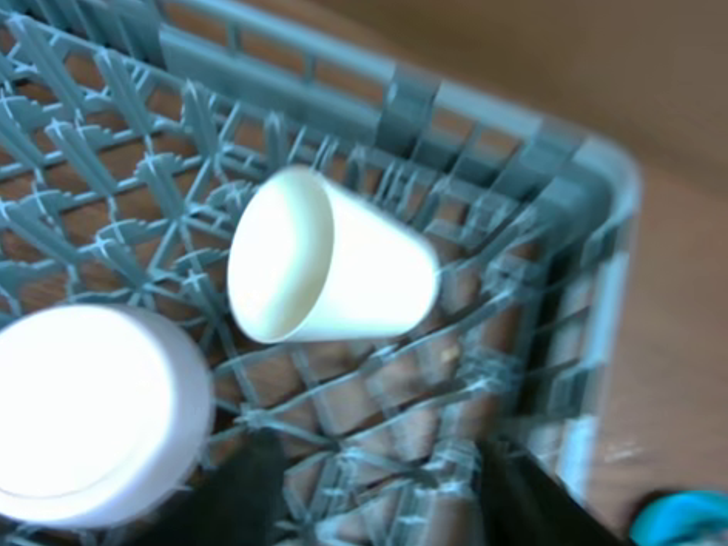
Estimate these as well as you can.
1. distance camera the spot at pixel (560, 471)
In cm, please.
about 25.0 cm
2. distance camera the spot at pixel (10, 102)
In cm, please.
about 34.0 cm
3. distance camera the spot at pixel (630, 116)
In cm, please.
about 41.4 cm
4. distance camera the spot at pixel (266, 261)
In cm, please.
about 24.8 cm
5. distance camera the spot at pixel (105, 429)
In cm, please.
about 23.5 cm
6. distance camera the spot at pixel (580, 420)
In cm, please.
about 25.9 cm
